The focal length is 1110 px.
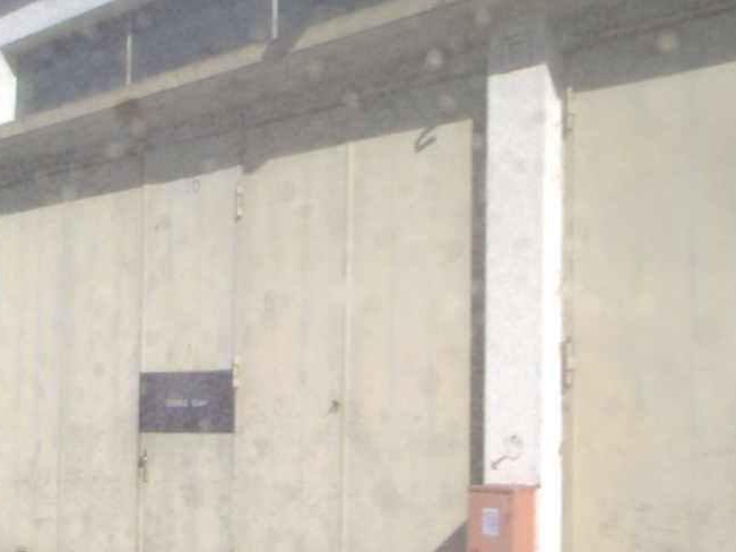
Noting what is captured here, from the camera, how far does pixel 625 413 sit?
6311 mm

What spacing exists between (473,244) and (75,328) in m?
4.06

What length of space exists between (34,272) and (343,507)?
13.6ft

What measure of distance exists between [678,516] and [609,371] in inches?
33.6

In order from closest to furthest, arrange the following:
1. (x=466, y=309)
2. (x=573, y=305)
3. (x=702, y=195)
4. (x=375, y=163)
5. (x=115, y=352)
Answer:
(x=702, y=195), (x=573, y=305), (x=466, y=309), (x=375, y=163), (x=115, y=352)

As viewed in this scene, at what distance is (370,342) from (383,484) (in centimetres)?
93

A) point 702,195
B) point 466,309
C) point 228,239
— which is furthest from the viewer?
point 228,239

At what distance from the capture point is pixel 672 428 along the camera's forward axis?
6144 millimetres

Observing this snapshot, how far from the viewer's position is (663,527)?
610 centimetres

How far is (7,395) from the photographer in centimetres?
1009

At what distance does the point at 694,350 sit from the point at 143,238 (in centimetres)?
467

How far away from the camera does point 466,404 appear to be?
6968 mm

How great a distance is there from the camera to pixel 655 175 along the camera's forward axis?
6.39 meters

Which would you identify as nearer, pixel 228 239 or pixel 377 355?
pixel 377 355

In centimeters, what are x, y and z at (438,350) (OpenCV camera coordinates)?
(44, 46, 714)

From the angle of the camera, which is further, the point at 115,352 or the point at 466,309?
the point at 115,352

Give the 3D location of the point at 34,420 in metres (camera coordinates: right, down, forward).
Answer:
(-3.03, 1.25, 9.76)

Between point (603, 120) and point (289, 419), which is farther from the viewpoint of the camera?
point (289, 419)

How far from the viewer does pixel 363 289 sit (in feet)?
24.9

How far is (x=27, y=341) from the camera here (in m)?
9.91

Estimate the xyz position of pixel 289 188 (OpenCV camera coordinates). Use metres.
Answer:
(-0.58, -0.60, 8.09)

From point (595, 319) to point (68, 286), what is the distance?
199 inches

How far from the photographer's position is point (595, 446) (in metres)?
6.42
